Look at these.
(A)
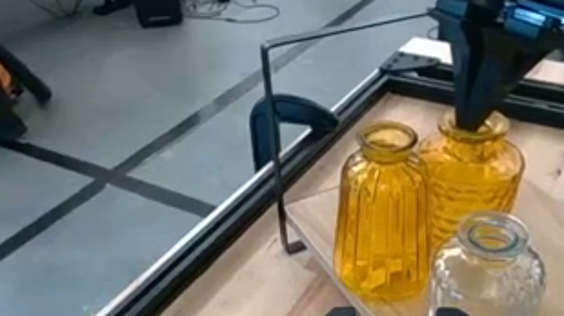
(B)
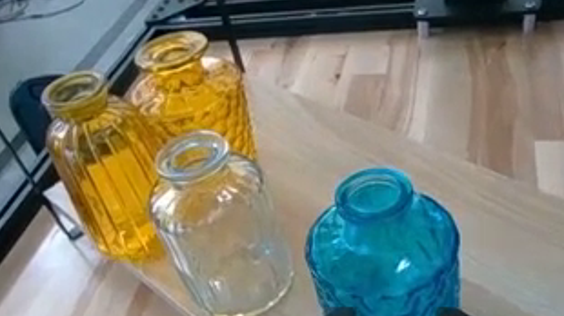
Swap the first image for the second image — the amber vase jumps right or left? left
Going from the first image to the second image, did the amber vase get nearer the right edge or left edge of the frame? left edge
